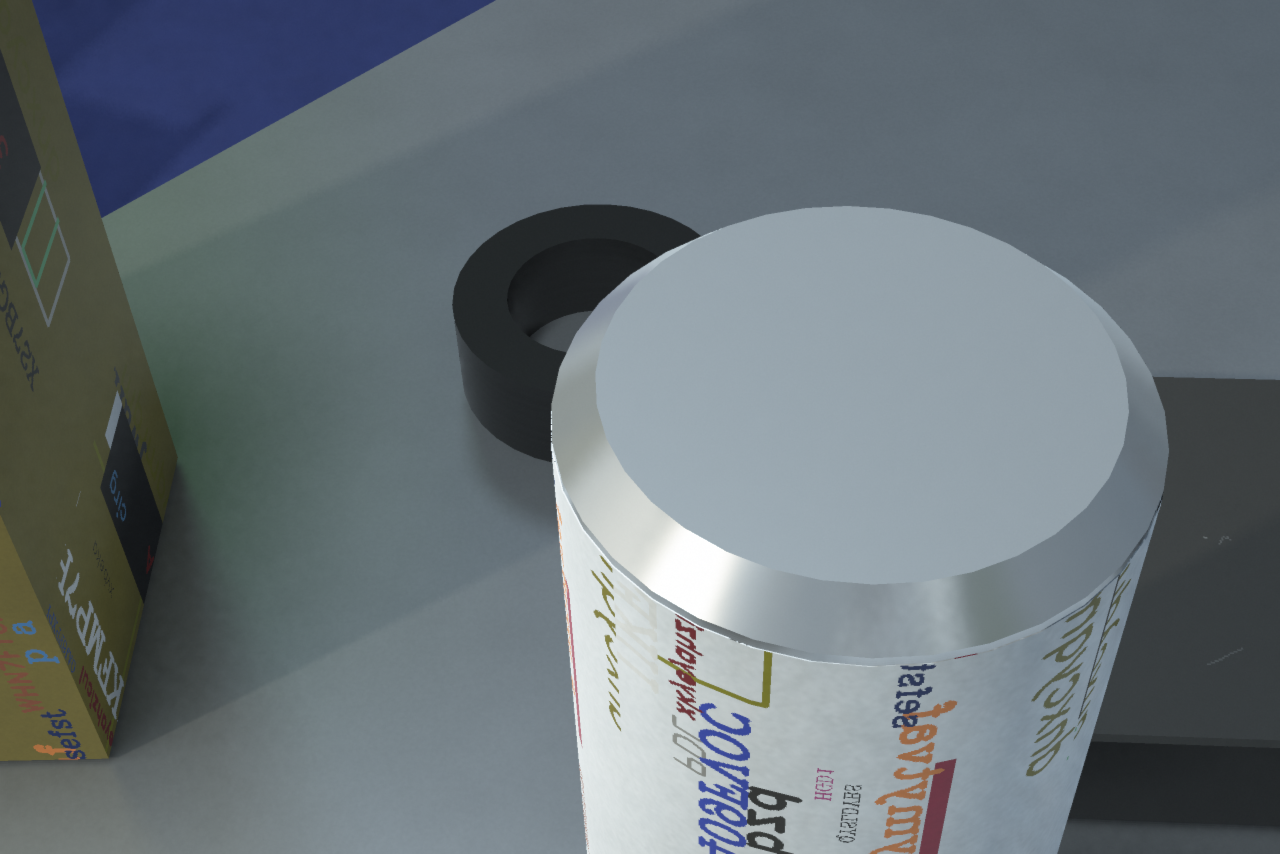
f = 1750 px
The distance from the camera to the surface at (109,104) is 64.9 inches.
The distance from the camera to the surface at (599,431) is 5.7 inches.
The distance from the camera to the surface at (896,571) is 5.3 inches.
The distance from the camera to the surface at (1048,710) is 5.8 inches.
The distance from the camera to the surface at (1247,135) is 15.2 inches.
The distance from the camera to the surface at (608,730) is 6.4 inches.
